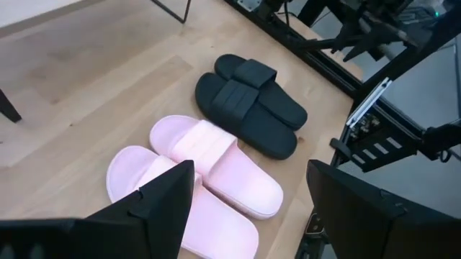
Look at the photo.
By how much should the gripper move forward to bring its tips level with the wide strap at column 205, row 142?
[A] 252mm [B] 449mm
-> [A] 252mm
Does the robot need to move its hand up or down, as its camera sees things, to point at the black slide at column 239, row 69?
[A] up [B] down
-> [A] up
What is the remaining forward travel for the fingers to reach the black slide at column 239, row 69?
[A] 2421mm [B] 1341mm [C] 743mm [D] 412mm
-> [D] 412mm
Compute the lateral displacement of the wide strap at column 205, row 142 from the center of the fingertips.
[A] right: 54mm [B] left: 54mm
-> [B] left: 54mm
